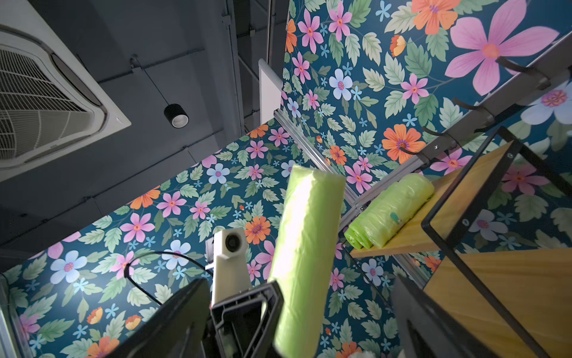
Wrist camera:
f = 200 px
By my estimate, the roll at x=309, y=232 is 15.0 cm from the camera.
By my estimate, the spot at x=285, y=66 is 74.0 cm from the camera.
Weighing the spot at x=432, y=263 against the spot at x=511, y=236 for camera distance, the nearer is the spot at x=511, y=236.
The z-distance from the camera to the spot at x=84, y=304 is 56.1 cm.
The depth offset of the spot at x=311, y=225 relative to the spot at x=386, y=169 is -49.5 cm.
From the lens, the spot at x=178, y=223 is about 69.4 cm away.
